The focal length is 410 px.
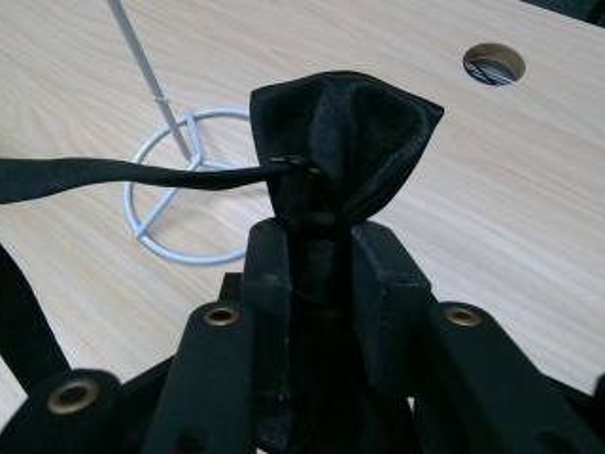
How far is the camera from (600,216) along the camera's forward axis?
28.5 centimetres

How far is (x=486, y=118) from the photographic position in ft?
1.06

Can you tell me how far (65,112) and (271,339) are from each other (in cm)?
36.5

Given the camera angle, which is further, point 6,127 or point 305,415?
point 6,127

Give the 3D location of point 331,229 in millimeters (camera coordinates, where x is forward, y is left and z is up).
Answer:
(98, -7, -1)

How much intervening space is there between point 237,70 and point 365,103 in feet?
0.97

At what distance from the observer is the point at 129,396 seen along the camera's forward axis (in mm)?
63

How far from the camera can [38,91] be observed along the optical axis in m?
0.36

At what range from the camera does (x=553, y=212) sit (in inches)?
11.34

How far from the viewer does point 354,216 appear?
98 millimetres

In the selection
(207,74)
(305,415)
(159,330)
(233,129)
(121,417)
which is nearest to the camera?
(121,417)

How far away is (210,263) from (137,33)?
26.1 cm

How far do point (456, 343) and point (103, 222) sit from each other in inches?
11.65

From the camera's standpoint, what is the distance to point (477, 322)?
0.07 meters

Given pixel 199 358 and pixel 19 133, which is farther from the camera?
pixel 19 133

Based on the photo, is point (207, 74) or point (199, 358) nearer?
point (199, 358)

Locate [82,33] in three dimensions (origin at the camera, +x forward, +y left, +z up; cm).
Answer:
(39.6, 22.0, 19.3)

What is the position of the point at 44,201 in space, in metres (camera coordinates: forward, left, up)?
(0.314, 0.205, 0.020)

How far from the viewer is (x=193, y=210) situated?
0.30 metres

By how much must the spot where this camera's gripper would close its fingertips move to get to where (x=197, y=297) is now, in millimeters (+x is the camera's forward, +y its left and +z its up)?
(161, 74, -41)

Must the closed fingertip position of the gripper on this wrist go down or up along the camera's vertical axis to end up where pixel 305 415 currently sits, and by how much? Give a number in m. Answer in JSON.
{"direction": "down", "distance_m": 0.034}

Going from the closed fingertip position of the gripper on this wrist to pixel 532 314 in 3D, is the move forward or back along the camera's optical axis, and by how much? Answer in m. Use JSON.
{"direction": "forward", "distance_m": 0.148}

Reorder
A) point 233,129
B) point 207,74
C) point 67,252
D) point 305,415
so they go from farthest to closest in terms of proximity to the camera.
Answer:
point 207,74, point 233,129, point 67,252, point 305,415

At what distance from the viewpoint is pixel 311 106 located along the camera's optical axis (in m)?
0.10

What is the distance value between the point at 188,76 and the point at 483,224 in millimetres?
272

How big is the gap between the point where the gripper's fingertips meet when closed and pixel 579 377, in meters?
0.22

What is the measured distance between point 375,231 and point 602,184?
27.8cm
